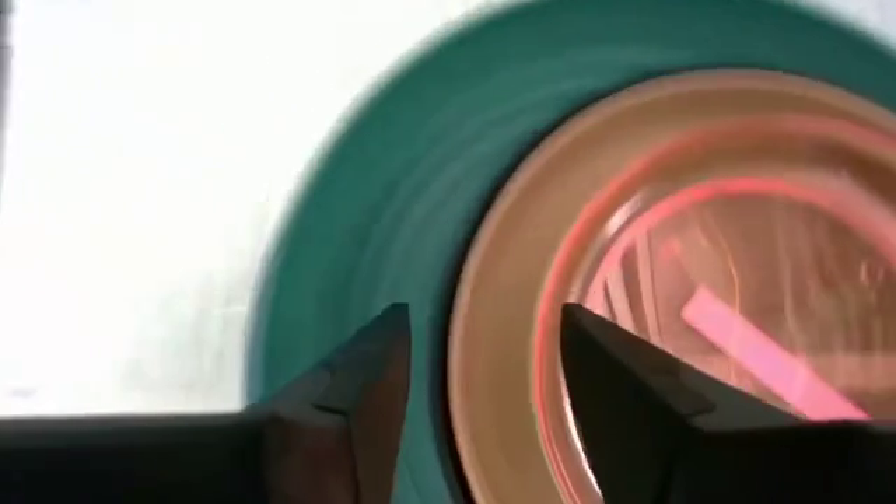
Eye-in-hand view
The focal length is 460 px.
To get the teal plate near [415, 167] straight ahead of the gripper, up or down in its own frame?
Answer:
up
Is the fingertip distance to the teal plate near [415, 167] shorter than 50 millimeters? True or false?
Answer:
false
